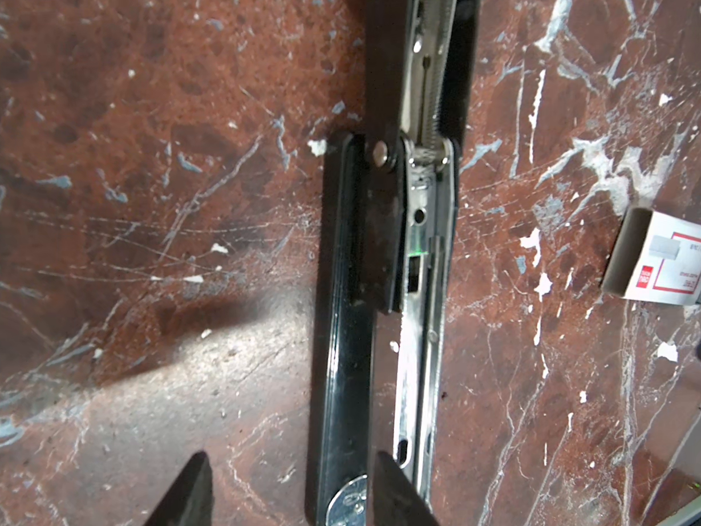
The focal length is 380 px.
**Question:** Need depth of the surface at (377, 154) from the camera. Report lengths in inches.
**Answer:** 4.2 in

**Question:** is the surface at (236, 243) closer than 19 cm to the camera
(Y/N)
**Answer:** Y

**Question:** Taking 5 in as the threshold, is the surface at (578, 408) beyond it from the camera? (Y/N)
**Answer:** Y

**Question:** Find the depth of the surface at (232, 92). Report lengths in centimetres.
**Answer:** 10.2 cm

